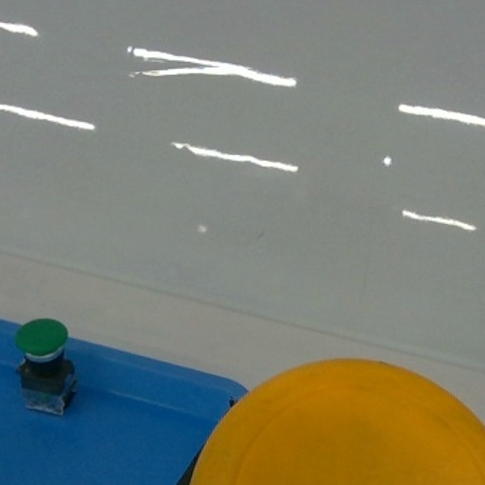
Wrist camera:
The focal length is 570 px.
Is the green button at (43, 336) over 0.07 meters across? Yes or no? no
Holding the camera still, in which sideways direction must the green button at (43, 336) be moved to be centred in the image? right
